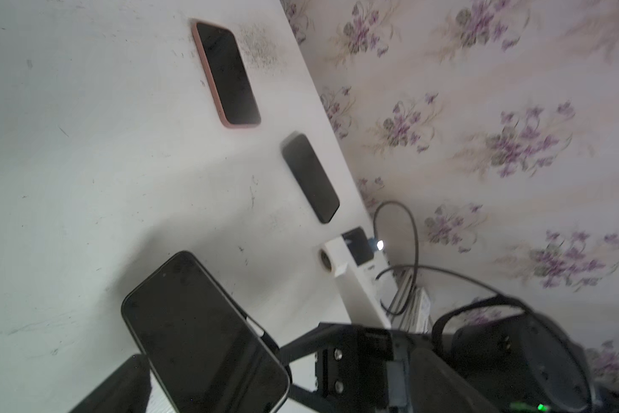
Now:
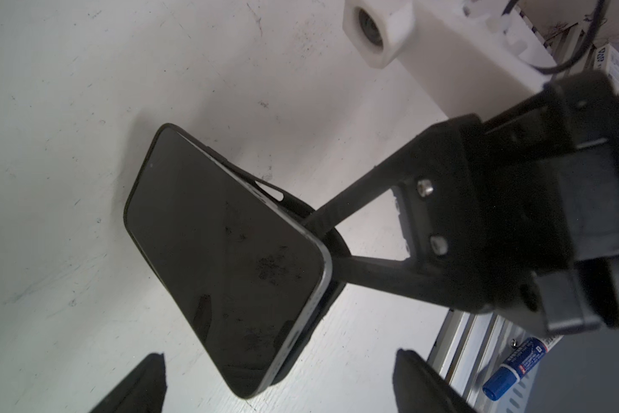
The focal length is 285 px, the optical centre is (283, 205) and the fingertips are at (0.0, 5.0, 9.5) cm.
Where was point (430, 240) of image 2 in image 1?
[335, 383]
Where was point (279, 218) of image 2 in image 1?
[264, 350]
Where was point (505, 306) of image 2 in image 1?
out of view
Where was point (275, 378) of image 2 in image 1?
out of view
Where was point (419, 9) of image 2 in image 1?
[349, 268]
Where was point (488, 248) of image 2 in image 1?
[360, 394]
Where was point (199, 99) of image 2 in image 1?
[205, 230]
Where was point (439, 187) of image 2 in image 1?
[344, 356]
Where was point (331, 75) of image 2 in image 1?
[283, 247]
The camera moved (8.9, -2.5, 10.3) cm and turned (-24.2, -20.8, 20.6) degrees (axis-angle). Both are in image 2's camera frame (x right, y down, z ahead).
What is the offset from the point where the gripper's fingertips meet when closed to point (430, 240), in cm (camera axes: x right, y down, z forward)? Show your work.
Match in image 1: (335, 383)
Lens distortion: small, but non-square pixels can throw off triangulation
Estimated depth ≈ 11.2 cm
Right of the camera = (x − centre x) × depth / focal length = (430 − 283) × 11.2 / 285 = 5.8 cm
Down from the camera = (y − centre y) × depth / focal length = (240 − 205) × 11.2 / 285 = 1.4 cm
From the fingertips = (right, down, depth) − fingertips = (5.8, 1.4, 11.2) − (0.0, 5.0, 9.5) = (5.8, -3.6, 1.7) cm
If I closed now, would that point be between the fingertips? no
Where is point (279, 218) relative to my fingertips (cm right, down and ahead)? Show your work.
Match in image 1: (264, 350)
Lens distortion: small
With the camera's turn undone = (264, 350) rotated by (24.2, 20.8, -20.6) degrees = (396, 204)
Disparity in x = 396 − 279 = 117 px
Pixels from centre = 396 − 283 = 113 px
Depth = (focal length × move right − pixels from centre × move ahead) / disparity = (285 × 8.9 − 113 × 10.3) / 117 = (2536.5 − 1163.9) / 117 = 1372.6 / 117 = 11.7 cm
Right of the camera = (x − centre x) × depth / focal length = (279 − 283) × 11.7 / 285 = -0.2 cm
Down from the camera = (y − centre y) × depth / focal length = (218 − 205) × 11.7 / 285 = 0.5 cm
From the fingertips = (right, down, depth) − fingertips = (-0.2, 0.5, 11.7) − (0.0, 5.0, 9.5) = (-0.2, -4.5, 2.2) cm
If I closed now, would that point be between the fingertips? no
